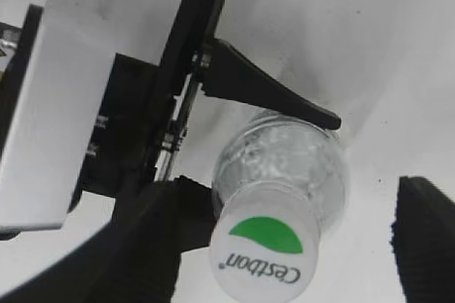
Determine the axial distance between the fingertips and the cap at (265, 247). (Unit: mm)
7
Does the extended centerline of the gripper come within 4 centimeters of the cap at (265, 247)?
yes
